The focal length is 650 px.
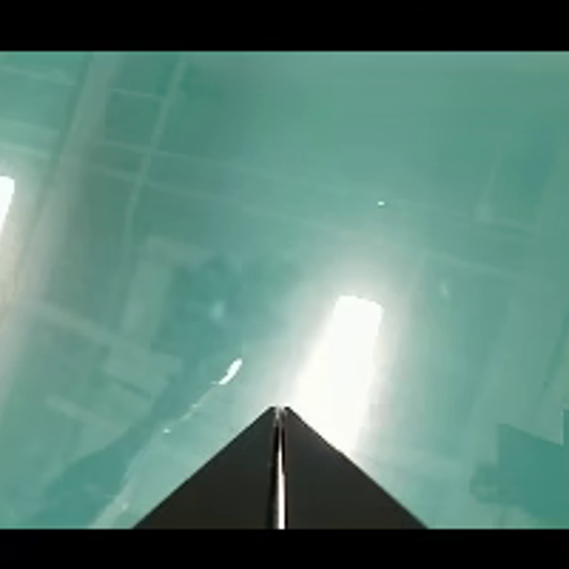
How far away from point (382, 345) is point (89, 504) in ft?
0.699

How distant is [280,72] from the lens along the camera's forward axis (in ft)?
1.477

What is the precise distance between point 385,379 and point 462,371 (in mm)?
44

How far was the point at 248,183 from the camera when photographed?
1.421 ft

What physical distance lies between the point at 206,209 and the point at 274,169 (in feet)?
0.171

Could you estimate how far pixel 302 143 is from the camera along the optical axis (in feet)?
1.412

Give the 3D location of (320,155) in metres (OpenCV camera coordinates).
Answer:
(0.022, -0.083, 0.425)

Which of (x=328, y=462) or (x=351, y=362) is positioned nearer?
(x=328, y=462)

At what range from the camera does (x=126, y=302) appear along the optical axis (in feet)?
1.427

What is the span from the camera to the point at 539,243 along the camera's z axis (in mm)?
376

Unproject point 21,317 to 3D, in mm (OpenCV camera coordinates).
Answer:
(-190, 23, 461)

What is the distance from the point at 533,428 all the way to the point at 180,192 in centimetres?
26.4

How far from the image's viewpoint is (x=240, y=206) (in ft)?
1.412

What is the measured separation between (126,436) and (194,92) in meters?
0.241

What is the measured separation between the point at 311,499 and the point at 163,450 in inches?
12.09

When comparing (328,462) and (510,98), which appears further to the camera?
(510,98)

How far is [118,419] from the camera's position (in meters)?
0.416

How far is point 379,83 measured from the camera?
16.81 inches

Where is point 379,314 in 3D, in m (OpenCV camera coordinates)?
(0.057, 0.018, 0.393)

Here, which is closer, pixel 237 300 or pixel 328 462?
pixel 328 462

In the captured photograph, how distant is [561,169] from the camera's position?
380mm
